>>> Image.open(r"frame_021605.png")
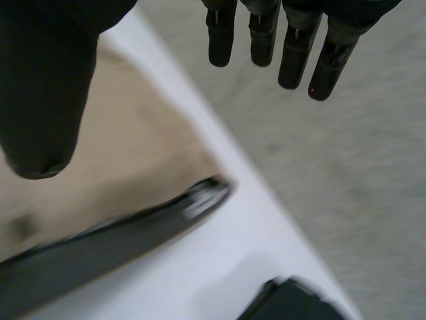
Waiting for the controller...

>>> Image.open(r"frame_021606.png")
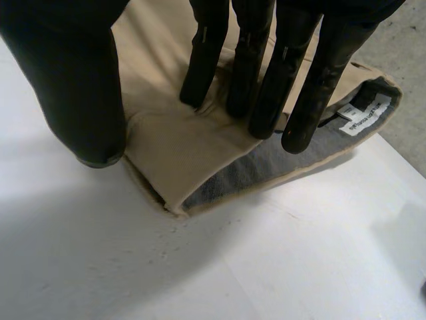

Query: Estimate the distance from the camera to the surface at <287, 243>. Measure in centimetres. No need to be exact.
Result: around 15 centimeters
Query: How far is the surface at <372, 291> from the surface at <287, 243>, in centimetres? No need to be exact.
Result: around 7 centimeters
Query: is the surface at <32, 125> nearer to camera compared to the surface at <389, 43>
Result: yes
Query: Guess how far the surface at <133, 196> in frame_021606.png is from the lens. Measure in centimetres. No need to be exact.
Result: around 12 centimeters
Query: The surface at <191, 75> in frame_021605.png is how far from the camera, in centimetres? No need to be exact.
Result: around 71 centimeters
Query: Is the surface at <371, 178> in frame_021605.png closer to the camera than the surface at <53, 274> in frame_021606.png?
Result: no
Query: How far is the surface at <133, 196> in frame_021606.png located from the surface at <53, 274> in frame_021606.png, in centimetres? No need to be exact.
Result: around 4 centimeters
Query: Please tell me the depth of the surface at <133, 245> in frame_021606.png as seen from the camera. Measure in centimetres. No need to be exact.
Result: around 10 centimeters
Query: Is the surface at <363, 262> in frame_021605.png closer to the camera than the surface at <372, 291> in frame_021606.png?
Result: no
